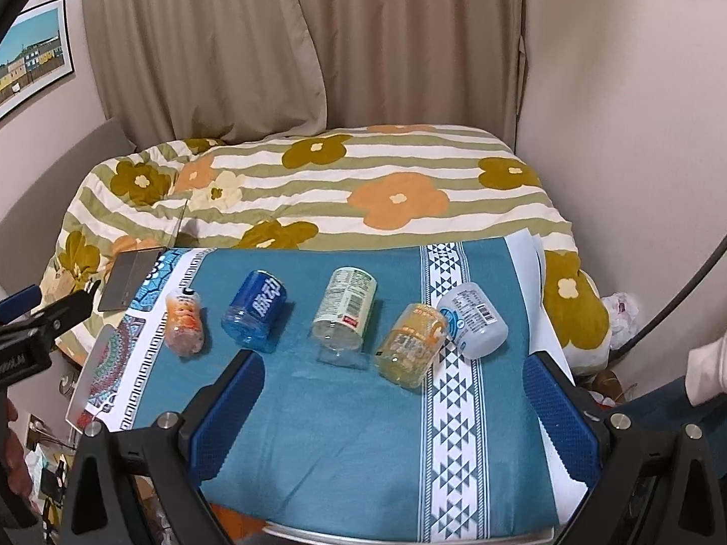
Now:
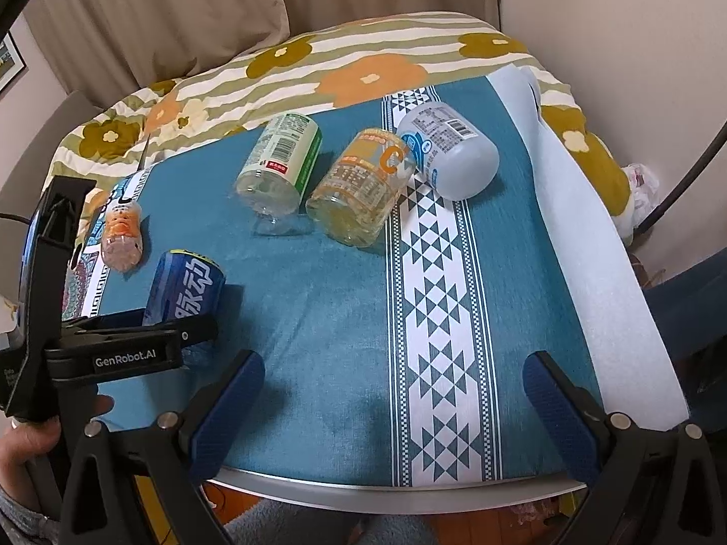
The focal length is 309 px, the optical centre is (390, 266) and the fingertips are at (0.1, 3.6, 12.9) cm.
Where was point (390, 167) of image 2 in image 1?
[435, 338]
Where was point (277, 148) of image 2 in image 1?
[350, 304]
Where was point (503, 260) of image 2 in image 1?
[501, 404]
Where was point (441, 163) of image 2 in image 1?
[469, 338]
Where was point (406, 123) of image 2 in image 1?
[447, 300]
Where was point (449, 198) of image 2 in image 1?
[469, 357]
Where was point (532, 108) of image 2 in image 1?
[537, 281]
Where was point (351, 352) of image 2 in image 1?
[395, 456]
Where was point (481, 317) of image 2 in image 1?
[482, 440]
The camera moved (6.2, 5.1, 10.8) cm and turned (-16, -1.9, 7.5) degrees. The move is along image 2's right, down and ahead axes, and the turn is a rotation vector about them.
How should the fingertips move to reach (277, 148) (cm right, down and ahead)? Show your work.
Match in image 1: (350, 304)
Lens distortion: too large to triangulate
Depth by eye ≈ 23.7 cm
Right of the camera ≈ -9.6 cm
Down from the camera ≈ -10.0 cm
From the fingertips = (right, down, depth) - fingertips = (-9.6, -10.0, 23.7) - (0.1, 3.6, 12.9) = (-9.7, -13.6, 10.8) cm
Between the fingers? no
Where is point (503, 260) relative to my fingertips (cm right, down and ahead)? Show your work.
Match in image 1: (501, 404)
Lens distortion: too large to triangulate
Depth by eye ≈ 22.3 cm
Right of the camera ≈ 8.6 cm
Down from the camera ≈ -0.4 cm
From the fingertips = (right, down, depth) - fingertips = (8.6, -0.4, 22.3) - (0.1, 3.6, 12.9) = (8.5, -4.0, 9.4) cm
Between the fingers? no
